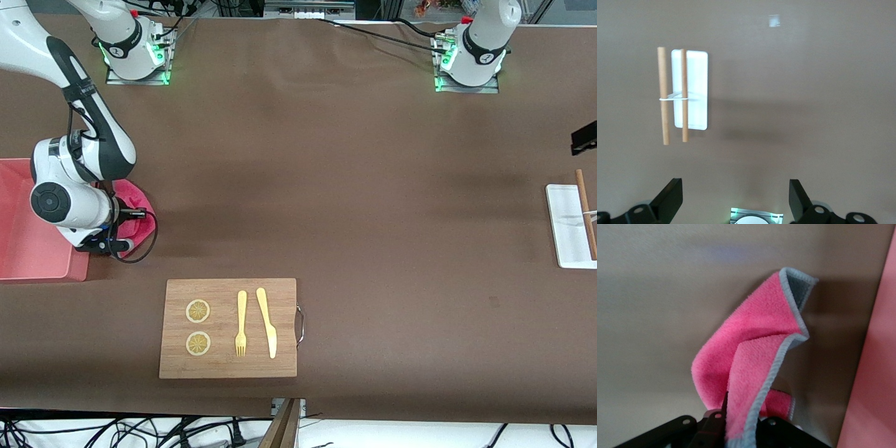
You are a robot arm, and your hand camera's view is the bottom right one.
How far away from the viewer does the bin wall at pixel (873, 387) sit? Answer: 7in.
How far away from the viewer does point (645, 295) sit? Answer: 6in.
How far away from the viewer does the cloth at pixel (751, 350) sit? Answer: 5in.
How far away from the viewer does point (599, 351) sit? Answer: 7in.
